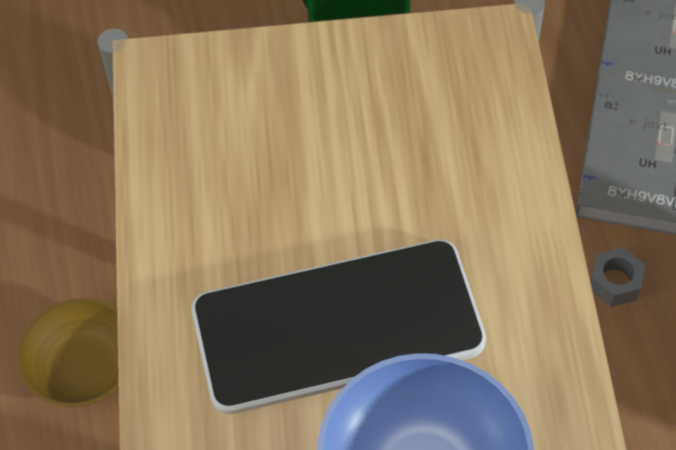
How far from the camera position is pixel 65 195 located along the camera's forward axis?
116.1cm

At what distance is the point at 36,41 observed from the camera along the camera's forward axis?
4.085 feet

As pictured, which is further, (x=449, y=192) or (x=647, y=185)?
(x=647, y=185)

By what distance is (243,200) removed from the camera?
0.791 meters

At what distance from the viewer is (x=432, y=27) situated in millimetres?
852

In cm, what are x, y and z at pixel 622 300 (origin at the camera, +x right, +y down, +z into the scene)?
(22.5, 6.0, 109.2)

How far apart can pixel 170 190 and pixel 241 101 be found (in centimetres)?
7.3

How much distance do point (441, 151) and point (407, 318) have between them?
4.54 inches

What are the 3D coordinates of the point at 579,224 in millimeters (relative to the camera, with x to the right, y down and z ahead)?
(198, 0, 1136)

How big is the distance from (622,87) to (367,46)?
403 millimetres

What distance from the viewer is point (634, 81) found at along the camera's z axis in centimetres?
118.4

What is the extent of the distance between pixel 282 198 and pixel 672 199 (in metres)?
0.449

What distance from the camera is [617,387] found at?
1.062m

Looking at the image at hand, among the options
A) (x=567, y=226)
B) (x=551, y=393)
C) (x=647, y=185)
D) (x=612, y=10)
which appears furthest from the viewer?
(x=612, y=10)

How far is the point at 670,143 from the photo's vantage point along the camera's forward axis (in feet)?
3.776

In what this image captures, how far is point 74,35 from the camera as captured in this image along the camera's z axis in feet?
4.093

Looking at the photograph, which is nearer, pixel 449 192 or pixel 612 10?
pixel 449 192
